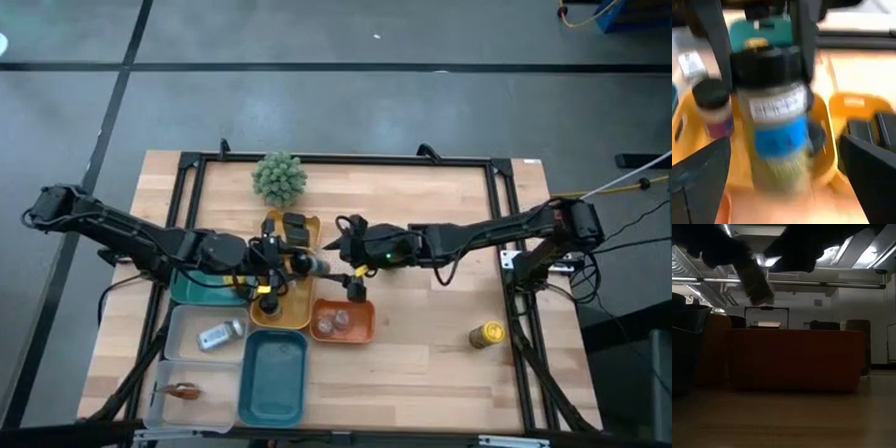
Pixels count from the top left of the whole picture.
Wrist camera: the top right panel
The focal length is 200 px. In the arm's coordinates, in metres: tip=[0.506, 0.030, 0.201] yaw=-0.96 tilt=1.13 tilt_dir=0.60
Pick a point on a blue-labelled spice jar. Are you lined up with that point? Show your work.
Blue-labelled spice jar: pixel (774, 125)
Where the gripper would land if lowered vertically: (776, 186)
Gap right in the picture ≈ -0.003 m
Gap up in the picture ≈ 0.023 m
Picture right, in the arm's axes = (cos(yaw), sin(yaw)) = (cos(-0.96), sin(-0.96)) = (0.574, -0.819)
Picture up, in the arm's axes = (-sin(yaw), cos(yaw)) = (0.819, 0.574)
Move = gap right * picture right + gap up * picture up = -0.003 * (0.574, -0.819) + 0.023 * (0.819, 0.574) = (0.017, 0.016) m
New position = tip + move = (0.506, 0.030) + (0.017, 0.016) = (0.523, 0.046) m
Length of the move = sqrt(0.017^2 + 0.016^2) = 0.023 m
Lined up (within 0.02 m)? 0.023 >= 0.02, so no
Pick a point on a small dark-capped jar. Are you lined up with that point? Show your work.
Small dark-capped jar: pixel (714, 108)
Where the gripper would land if lowered vertically: (776, 186)
Gap right in the picture ≈ -0.071 m
Gap up in the picture ≈ 0.115 m
Picture right, in the arm's axes = (cos(yaw), sin(yaw)) = (cos(-0.96), sin(-0.96)) = (0.574, -0.819)
Picture up, in the arm's axes = (-sin(yaw), cos(yaw)) = (0.819, 0.574)
Move = gap right * picture right + gap up * picture up = -0.071 * (0.574, -0.819) + 0.115 * (0.819, 0.574) = (0.053, 0.124) m
New position = tip + move = (0.506, 0.030) + (0.053, 0.124) = (0.559, 0.154) m
Length of the move = sqrt(0.053^2 + 0.124^2) = 0.135 m
Lined up (within 0.02 m)? 0.135 >= 0.02, so no
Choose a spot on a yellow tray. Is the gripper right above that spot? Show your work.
Yellow tray: pixel (678, 133)
Where the gripper would land if lowered vertically: (776, 186)
Gap right in the picture ≈ -0.120 m
Gap up in the picture ≈ 0.102 m
Picture right, in the arm's axes = (cos(yaw), sin(yaw)) = (cos(-0.96), sin(-0.96)) = (0.574, -0.819)
Picture up, in the arm's axes = (-sin(yaw), cos(yaw)) = (0.819, 0.574)
Move = gap right * picture right + gap up * picture up = -0.120 * (0.574, -0.819) + 0.102 * (0.819, 0.574) = (0.015, 0.157) m
New position = tip + move = (0.506, 0.030) + (0.015, 0.157) = (0.521, 0.187) m
Length of the move = sqrt(0.015^2 + 0.157^2) = 0.158 m
Lined up (within 0.02 m)? 0.158 >= 0.02, so no
